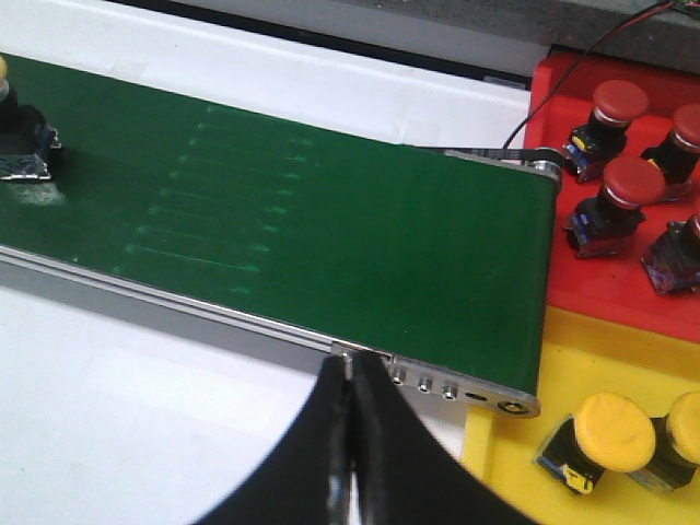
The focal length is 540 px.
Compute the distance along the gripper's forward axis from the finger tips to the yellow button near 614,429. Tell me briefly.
The yellow button near 614,429: 118 mm.
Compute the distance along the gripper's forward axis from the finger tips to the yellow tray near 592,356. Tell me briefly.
The yellow tray near 592,356: 218 mm.
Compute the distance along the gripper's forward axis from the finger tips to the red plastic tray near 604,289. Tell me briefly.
The red plastic tray near 604,289: 259 mm.
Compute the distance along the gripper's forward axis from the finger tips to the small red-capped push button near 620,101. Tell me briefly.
The small red-capped push button near 620,101: 303 mm.
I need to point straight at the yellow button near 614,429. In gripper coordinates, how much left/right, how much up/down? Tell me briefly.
You'd move 125 mm right and 102 mm down.
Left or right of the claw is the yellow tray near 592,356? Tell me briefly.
Right!
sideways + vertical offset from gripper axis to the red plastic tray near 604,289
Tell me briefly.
Go 180 mm right and 92 mm down.
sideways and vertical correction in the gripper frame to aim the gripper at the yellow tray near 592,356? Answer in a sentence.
It's 160 mm right and 123 mm down in the gripper's frame.
